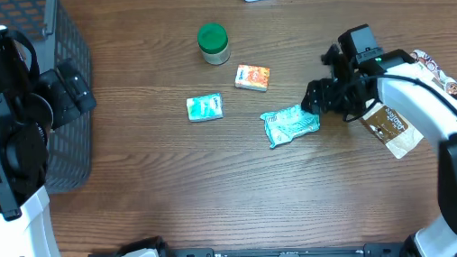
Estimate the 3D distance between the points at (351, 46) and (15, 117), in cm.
52.4
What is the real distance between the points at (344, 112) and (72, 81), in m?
0.489
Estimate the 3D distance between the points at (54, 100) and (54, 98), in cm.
0.2
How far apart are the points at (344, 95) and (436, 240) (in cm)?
28.4
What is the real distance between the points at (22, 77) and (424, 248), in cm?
61.3
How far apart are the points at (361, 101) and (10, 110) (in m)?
0.553
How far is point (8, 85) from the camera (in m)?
0.376
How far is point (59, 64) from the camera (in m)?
0.507
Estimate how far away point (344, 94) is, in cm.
76.1
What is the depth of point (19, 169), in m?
0.328
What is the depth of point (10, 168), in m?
0.320
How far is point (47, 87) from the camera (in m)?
0.482
